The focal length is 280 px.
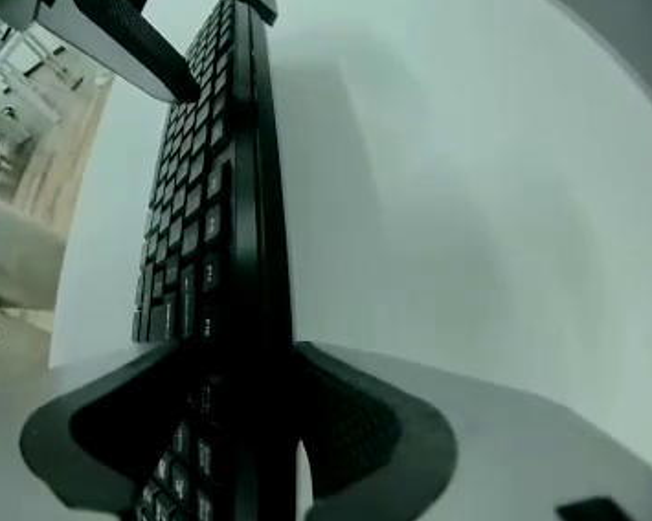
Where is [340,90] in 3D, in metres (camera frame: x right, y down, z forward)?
(0.020, -0.140, 0.214)

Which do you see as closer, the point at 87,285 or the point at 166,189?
the point at 166,189

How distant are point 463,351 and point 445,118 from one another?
15.5 cm

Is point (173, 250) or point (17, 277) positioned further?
point (17, 277)

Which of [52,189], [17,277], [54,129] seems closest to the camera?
[17,277]

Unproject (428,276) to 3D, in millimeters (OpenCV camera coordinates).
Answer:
(59, 10, 166)

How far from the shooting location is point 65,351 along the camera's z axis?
166 millimetres

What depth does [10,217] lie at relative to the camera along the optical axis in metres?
0.267

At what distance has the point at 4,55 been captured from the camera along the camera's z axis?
0.857 metres

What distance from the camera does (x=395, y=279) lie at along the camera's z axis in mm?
167

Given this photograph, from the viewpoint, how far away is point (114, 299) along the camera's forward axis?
0.176m

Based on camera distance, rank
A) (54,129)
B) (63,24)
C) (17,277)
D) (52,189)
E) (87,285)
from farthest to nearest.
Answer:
(54,129) > (52,189) > (17,277) > (87,285) > (63,24)

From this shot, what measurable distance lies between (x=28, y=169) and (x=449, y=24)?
3.099 meters

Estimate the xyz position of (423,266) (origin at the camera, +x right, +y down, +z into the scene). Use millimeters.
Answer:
(56, 4, 168)

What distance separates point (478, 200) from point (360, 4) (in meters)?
0.269

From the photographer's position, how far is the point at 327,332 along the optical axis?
0.162m

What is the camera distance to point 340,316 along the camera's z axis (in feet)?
0.538

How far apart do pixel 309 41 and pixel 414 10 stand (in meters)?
0.125

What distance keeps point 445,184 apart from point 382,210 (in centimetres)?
4.5

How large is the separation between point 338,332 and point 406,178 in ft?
0.346

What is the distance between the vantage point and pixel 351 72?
0.719ft

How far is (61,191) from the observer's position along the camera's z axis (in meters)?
1.303
